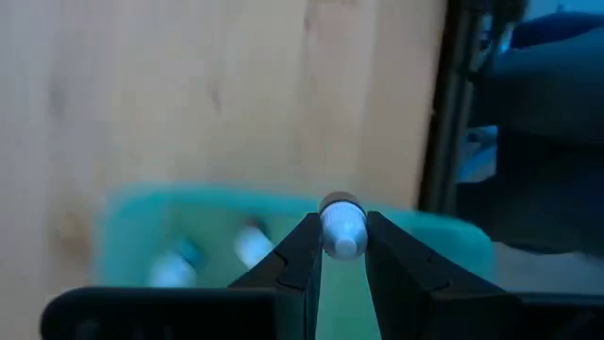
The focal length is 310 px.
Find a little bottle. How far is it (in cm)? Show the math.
Pixel: (342, 227)
Edge pixels: (322, 228), (366, 223)
Apparent size = sqrt((366 - 322)^2 + (228 - 223)^2) = 44 px
Actual size: about 1.3 cm
Distance = focal length * actual size / apparent size = 310 * 1.3 / 44 = 9.2 cm
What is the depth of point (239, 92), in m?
0.188
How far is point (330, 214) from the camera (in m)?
0.094
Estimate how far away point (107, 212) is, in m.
0.181
